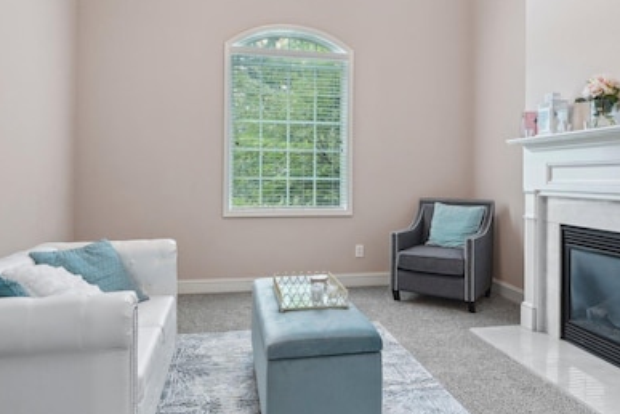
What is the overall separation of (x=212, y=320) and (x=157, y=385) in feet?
5.49

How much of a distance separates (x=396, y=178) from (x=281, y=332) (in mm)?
3384

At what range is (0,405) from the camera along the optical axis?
63.3 inches

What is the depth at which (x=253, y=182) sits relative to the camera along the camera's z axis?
16.4 ft

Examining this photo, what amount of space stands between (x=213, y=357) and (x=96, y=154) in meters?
2.48

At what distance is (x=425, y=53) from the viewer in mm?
5119

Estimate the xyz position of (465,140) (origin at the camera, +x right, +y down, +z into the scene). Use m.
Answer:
(1.69, -0.73, 5.24)

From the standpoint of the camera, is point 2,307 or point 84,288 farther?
point 84,288

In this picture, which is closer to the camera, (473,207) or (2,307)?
(2,307)

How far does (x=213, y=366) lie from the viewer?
3028 millimetres

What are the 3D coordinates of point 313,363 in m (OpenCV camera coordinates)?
(0.02, 0.61, 1.98)

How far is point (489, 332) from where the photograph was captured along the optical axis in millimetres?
3580

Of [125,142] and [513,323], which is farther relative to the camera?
[125,142]

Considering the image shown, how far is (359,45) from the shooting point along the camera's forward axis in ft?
16.4

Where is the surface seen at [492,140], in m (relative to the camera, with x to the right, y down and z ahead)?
(1.83, -0.67, 4.82)

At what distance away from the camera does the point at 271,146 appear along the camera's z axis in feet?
16.5

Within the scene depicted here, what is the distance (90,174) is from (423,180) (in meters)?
3.30

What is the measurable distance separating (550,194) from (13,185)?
361 centimetres

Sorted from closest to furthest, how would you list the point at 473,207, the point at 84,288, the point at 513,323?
the point at 84,288 → the point at 513,323 → the point at 473,207

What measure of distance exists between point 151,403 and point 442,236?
3196 millimetres

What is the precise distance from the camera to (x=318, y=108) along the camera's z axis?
5.06 meters

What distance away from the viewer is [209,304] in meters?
4.49

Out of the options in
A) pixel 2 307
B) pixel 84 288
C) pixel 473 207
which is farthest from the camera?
pixel 473 207
